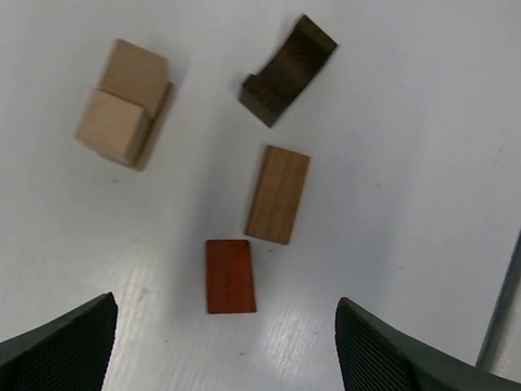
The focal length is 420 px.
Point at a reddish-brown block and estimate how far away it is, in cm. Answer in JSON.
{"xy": [229, 275], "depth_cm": 26.2}
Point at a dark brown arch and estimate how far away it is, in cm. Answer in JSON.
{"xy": [287, 68], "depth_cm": 26.9}
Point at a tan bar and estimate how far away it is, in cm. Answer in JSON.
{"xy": [276, 193], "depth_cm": 27.1}
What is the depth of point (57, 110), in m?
0.273
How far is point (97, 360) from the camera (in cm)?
13.0
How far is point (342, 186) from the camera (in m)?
0.289
